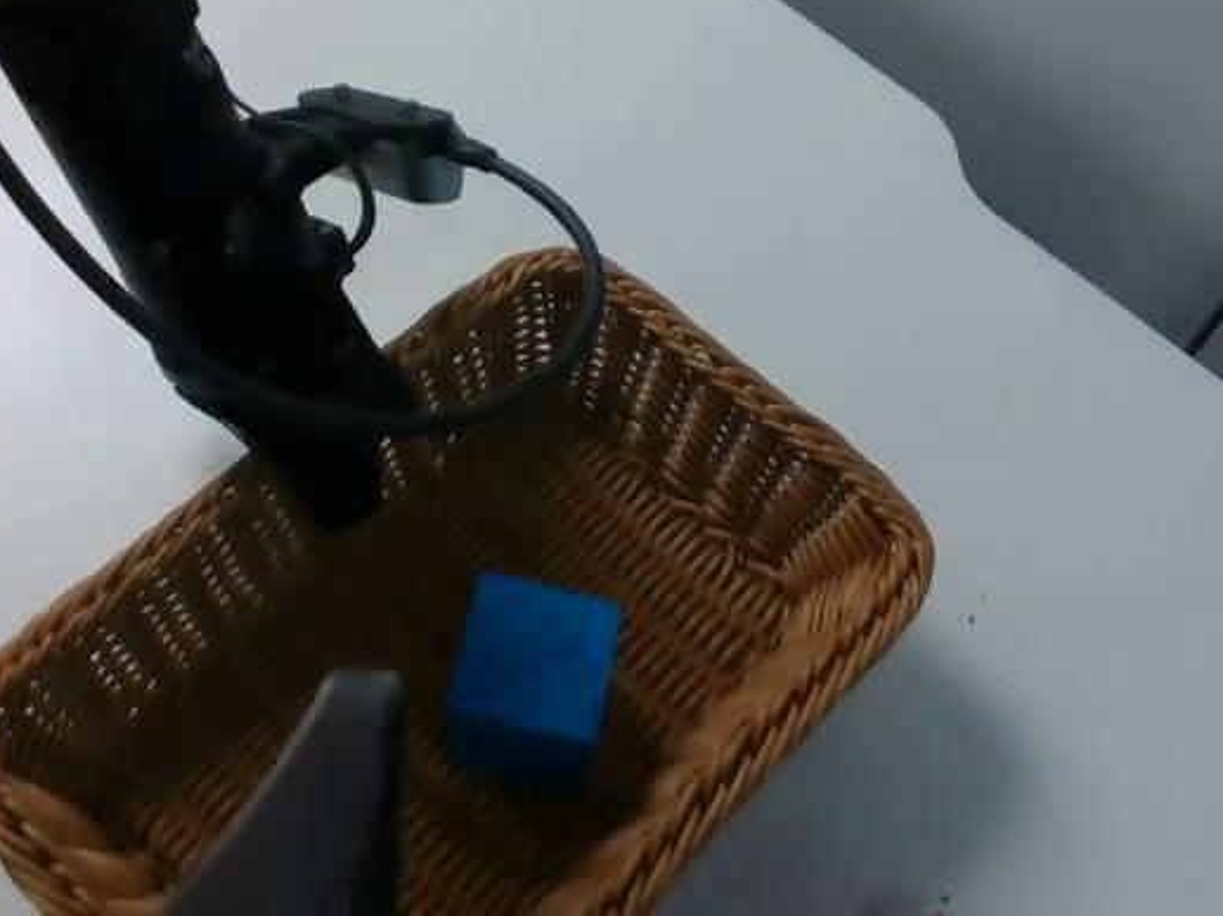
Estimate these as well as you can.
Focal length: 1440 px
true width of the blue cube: 4.9 centimeters.
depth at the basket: 52.4 centimeters.
